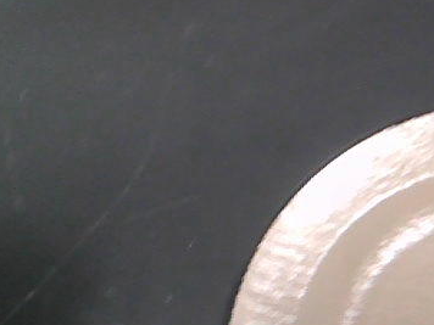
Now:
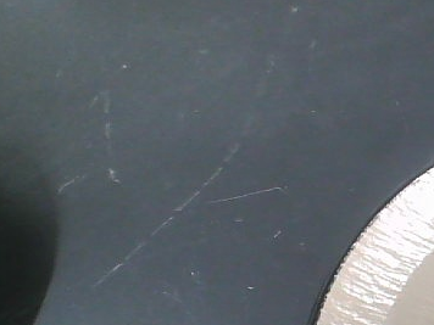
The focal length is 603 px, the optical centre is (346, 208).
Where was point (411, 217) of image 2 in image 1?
[311, 213]
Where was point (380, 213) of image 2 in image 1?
[283, 211]
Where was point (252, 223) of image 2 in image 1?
[165, 237]
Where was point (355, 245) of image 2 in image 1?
[262, 243]
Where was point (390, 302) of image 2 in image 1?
[299, 295]
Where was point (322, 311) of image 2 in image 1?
[235, 310]
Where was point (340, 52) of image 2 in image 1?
[238, 66]
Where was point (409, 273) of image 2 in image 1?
[313, 266]
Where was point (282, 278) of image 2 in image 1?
[198, 287]
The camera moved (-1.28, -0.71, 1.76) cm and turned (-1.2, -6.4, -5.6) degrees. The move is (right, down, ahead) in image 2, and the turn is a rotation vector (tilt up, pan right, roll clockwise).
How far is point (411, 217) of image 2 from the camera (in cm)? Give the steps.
Match in image 1: (311, 213)
Lens distortion: small
With the camera's turn undone = (311, 213) rotated by (1.2, 6.4, 5.6) degrees = (379, 200)
Disparity in x = 379 − 411 = -32 px
Pixels from centre = 379 − 346 = 33 px
Depth = (focal length × move right − pixels from centre × move ahead) / disparity = (603 × (-1.28) − 33 × 1.76) / (-32) = (-771.84 − 58.08) / (-32) = -829.92 / (-32) = 25.9 cm
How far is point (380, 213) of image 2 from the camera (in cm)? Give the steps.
Match in image 1: (283, 211)
Lens distortion: small
With the camera's turn undone = (283, 211) rotated by (1.2, 6.4, 5.6) degrees = (351, 196)
Disparity in x = 351 − 380 = -29 px
Pixels from centre = 351 − 346 = 5 px
Depth = (focal length × move right − pixels from centre × move ahead) / disparity = (603 × (-1.28) − 5 × 1.76) / (-29) = (-771.84 − 8.8) / (-29) = -780.64 / (-29) = 26.9 cm
